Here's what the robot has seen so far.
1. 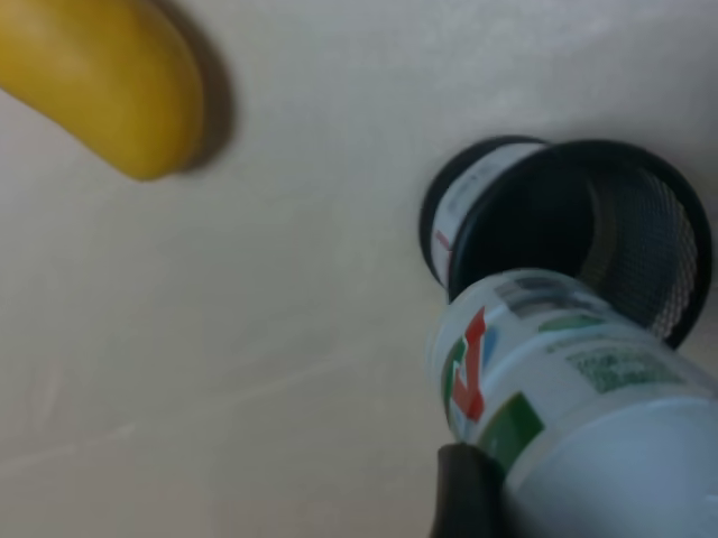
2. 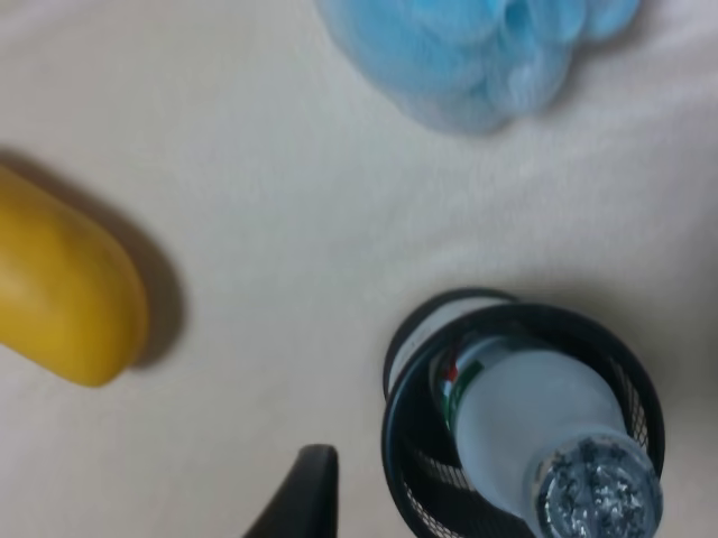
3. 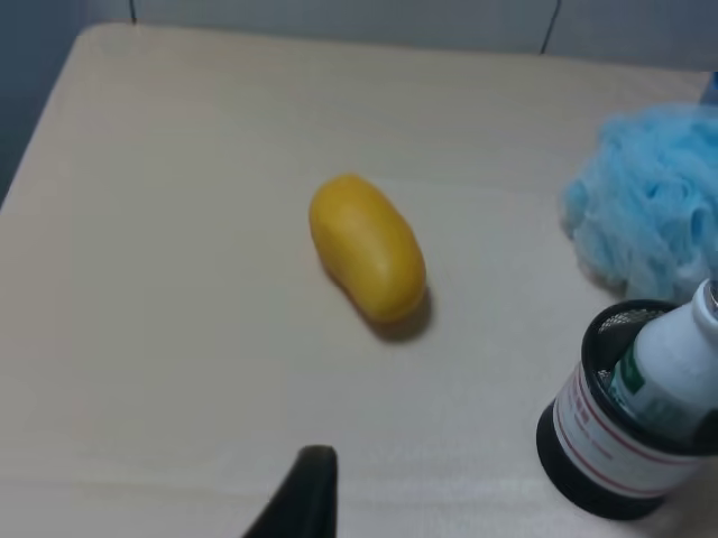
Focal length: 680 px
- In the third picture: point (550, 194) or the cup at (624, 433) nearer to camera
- Looks like the cup at (624, 433).
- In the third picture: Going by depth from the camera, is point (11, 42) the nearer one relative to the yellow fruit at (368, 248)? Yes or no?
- no
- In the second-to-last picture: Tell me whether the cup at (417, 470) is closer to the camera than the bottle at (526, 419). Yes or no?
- no
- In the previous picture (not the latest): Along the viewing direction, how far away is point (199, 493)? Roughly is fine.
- That's 0.32 m.
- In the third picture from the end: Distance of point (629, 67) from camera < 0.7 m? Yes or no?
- yes
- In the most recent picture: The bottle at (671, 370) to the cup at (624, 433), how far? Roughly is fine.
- About 0.04 m apart.
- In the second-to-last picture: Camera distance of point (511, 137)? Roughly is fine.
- 0.30 m.
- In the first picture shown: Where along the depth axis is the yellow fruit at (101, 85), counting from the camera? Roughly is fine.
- Estimated at 0.24 m.
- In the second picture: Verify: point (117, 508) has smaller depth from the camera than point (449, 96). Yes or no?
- no
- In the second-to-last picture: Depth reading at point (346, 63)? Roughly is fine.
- 0.30 m, roughly.
